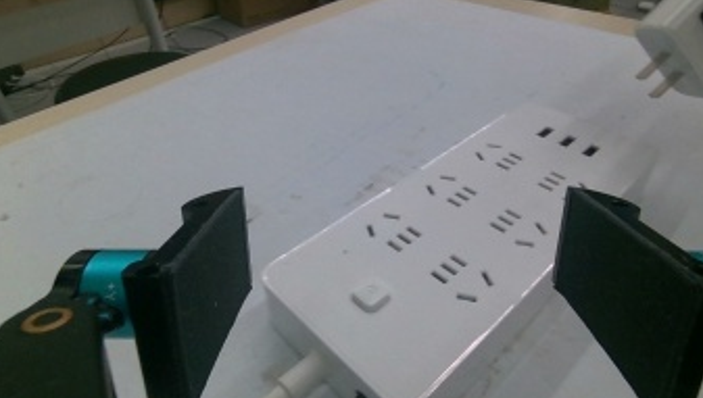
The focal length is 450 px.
What's the range from the camera to the spot at x=622, y=101? (Unit: centimetres)
35.2

whats closer to the camera the spot at x=683, y=98 or the spot at x=560, y=257
spot at x=560, y=257

Give the depth of the spot at x=69, y=130 relative to the camera. (Unit: centimetres)
35.3

What distance is the spot at x=303, y=5 from the camera at? (Unit: centimetres)
266.5

Which of these is closer to the viewer: the spot at x=199, y=263 or the spot at x=67, y=105?
spot at x=199, y=263

From the spot at x=199, y=263, how far is the spot at x=683, y=98? (Unit: centimetres)
40.8

Let me check the distance from the spot at x=622, y=101 to the spot at x=67, y=105. (Unit: centimetres)
45.7

